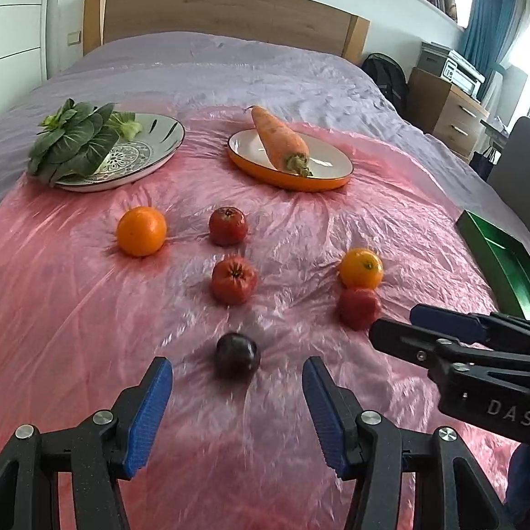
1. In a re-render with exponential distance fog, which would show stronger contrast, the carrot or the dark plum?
the dark plum
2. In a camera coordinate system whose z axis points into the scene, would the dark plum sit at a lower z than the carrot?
yes
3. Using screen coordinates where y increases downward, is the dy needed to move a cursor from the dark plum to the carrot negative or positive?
negative
